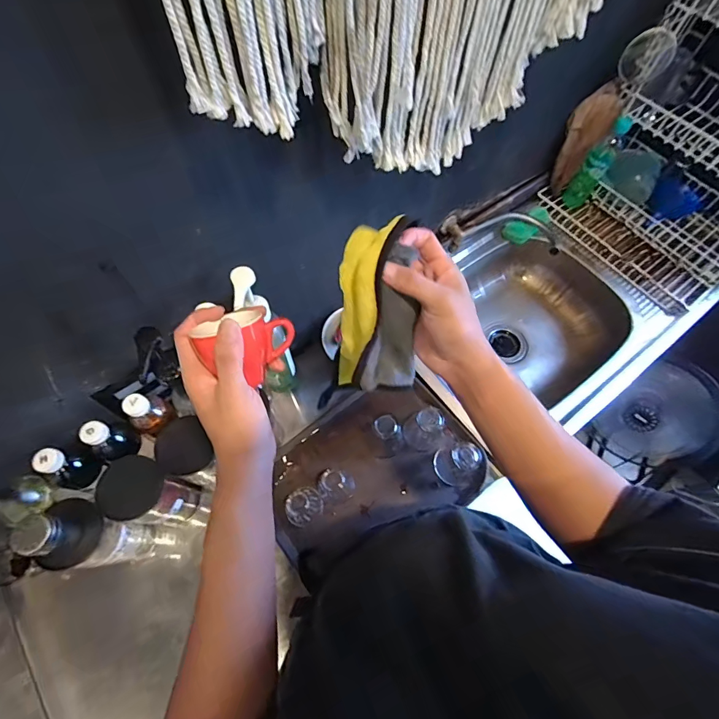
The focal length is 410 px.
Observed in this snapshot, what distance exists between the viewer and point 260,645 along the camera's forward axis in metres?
0.336

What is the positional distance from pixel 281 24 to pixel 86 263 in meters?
0.303

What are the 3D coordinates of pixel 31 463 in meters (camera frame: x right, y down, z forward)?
(-0.448, 0.142, 0.554)

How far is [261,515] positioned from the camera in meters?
0.355

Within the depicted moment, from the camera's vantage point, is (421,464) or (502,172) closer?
(421,464)

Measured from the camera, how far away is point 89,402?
0.580m

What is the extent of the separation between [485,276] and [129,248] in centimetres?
85.0

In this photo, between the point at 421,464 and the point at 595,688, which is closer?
the point at 595,688

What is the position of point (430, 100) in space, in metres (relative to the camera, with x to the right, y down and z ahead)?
(0.086, -0.311, 0.487)

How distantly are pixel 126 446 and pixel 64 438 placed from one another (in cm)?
8.1

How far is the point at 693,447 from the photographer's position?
46.37 inches

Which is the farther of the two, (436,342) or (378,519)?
(378,519)

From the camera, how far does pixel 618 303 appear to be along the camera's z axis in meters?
0.941

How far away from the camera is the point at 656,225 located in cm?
94.9

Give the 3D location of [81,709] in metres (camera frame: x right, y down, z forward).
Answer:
(-0.439, 0.553, 0.641)

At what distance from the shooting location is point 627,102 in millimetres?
857

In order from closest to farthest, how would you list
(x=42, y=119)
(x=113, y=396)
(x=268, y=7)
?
(x=268, y=7), (x=42, y=119), (x=113, y=396)

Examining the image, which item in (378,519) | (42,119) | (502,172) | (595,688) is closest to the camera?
(595,688)

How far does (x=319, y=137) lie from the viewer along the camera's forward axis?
0.520m

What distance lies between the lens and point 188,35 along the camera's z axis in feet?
0.960

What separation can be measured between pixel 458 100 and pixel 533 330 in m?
0.645

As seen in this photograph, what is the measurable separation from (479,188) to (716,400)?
36.18 inches

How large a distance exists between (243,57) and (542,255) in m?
0.915
